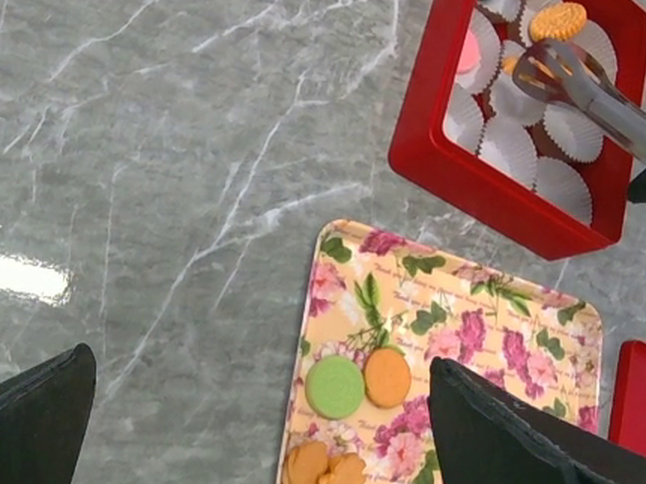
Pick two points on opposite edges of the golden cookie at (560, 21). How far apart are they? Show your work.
Real span ≈ 4.8 cm
Edges: (530, 23), (586, 20)
Span in pixels = √((586 - 530)² + (23 - 20)²) = 56 px
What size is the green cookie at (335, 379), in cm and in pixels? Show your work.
Real span ≈ 4.4 cm
Edges: (335, 355), (335, 418)
Span in pixels = 418 - 355 = 63 px
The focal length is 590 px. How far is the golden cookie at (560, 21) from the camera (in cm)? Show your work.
Distance from the camera = focal length × real span / span in pixels = 590 × 4.8 / 56 = 50.6 cm
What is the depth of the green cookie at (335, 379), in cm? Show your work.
Distance from the camera = focal length × real span / span in pixels = 590 × 4.4 / 63 = 41.2 cm
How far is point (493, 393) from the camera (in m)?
0.115
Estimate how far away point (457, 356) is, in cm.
47.0
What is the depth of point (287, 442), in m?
0.398
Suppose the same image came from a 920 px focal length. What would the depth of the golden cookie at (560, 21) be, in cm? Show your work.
Distance from the camera = focal length × real span / span in pixels = 920 × 4.8 / 56 = 78.9 cm
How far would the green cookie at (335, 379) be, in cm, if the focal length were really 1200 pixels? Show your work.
Distance from the camera = focal length × real span / span in pixels = 1200 × 4.4 / 63 = 83.8 cm
